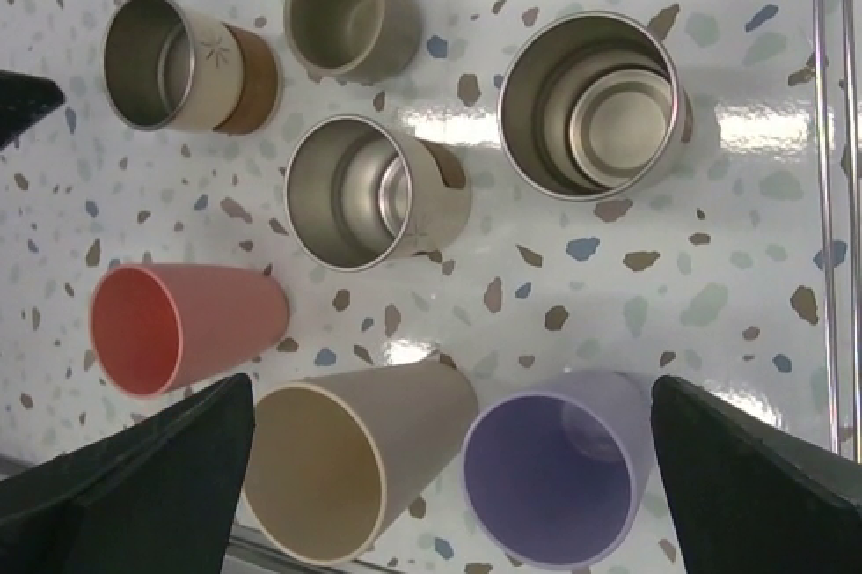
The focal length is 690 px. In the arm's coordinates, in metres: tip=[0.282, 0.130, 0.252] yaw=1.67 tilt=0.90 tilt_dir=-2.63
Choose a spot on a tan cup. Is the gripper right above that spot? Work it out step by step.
Tan cup: at (321, 511)
Spot straight below the gripper: (662, 309)
Offset right in the picture: about -0.147 m
Offset up in the picture: about -0.099 m
Picture right, in the arm's axes = (cos(yaw), sin(yaw)) = (cos(1.67), sin(1.67)) = (-0.099, 0.995)
Picture up, in the arm's axes = (-sin(yaw), cos(yaw)) = (-0.995, -0.099)
Move = offset right * picture right + offset up * picture up = -0.147 * (-0.099, 0.995) + (-0.099) * (-0.995, -0.099) = (0.113, -0.136) m
Goal = tip + move = (0.282, 0.130) + (0.113, -0.136) = (0.395, -0.006) m
Distance to move = sqrt(0.113^2 + (-0.136)^2) = 0.177 m
Lined up (within 0.02 m)? 0.177 >= 0.02, so no
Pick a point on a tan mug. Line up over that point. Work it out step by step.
Tan mug: at (350, 22)
Spot straight below the gripper: (662, 309)
Offset right in the picture: about -0.180 m
Offset up in the picture: about 0.169 m
Picture right, in the arm's axes = (cos(yaw), sin(yaw)) = (cos(1.67), sin(1.67)) = (-0.099, 0.995)
Picture up, in the arm's axes = (-sin(yaw), cos(yaw)) = (-0.995, -0.099)
Move = offset right * picture right + offset up * picture up = -0.180 * (-0.099, 0.995) + 0.169 * (-0.995, -0.099) = (-0.150, -0.196) m
Goal = tip + move = (0.282, 0.130) + (-0.150, -0.196) = (0.132, -0.066) m
Distance to move = sqrt((-0.150)^2 + (-0.196)^2) = 0.247 m
Already lined up (within 0.02 m)? 0.247 >= 0.02, so no
